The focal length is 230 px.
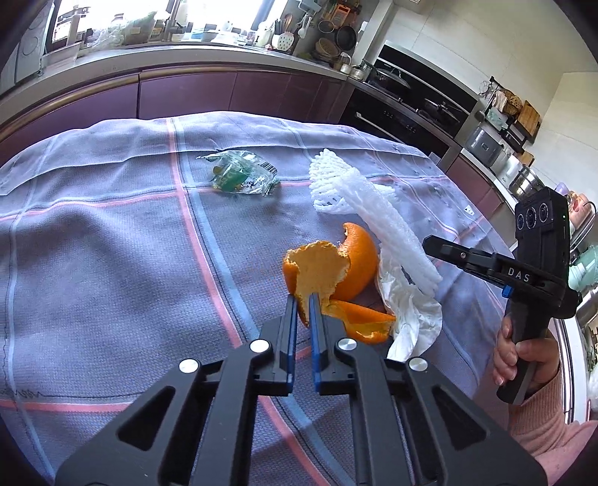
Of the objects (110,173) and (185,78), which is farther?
(185,78)

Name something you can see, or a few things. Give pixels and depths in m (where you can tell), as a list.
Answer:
- clear green wrapper (239, 178)
- crumpled white tissue (411, 310): 0.149 m
- kitchen counter (187, 52)
- orange peel (329, 269): 0.132 m
- pink sleeve (538, 404)

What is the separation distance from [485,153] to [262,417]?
1.807 metres

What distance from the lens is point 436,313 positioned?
0.154 meters

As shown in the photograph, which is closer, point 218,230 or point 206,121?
point 218,230

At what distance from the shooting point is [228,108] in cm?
66.5

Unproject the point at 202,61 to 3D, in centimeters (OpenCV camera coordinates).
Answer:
(-26.7, -48.4, 43.3)

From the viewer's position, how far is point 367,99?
4.230ft

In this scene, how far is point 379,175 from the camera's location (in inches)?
13.24

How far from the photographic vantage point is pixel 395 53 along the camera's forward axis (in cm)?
130.6

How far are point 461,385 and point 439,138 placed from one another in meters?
1.538

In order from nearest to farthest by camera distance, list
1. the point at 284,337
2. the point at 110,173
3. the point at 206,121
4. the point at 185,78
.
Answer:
1. the point at 284,337
2. the point at 110,173
3. the point at 206,121
4. the point at 185,78

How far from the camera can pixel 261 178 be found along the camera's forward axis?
192 mm

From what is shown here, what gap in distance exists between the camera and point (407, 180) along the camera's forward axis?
378mm

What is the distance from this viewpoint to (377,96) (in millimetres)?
1246

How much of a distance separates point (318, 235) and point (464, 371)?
0.196 m

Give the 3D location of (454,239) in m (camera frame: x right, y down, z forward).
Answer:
(0.233, -0.003, 0.295)

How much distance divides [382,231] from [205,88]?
653 mm
